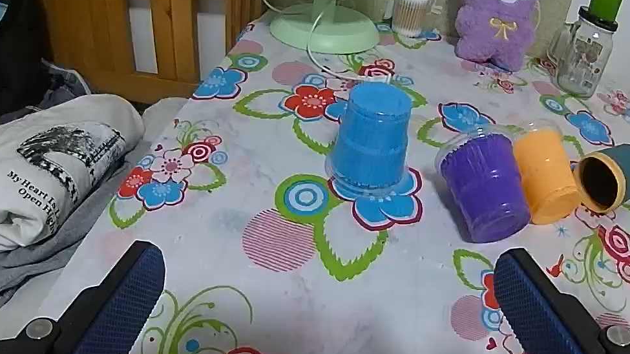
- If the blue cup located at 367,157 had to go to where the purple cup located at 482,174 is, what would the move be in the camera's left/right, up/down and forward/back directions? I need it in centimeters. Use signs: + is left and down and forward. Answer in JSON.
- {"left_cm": -9.2, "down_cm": 1.3, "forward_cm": -2.6}
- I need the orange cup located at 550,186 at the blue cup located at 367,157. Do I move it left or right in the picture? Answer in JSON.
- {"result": "left"}
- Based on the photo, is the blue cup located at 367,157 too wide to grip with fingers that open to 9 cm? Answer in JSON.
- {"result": false}
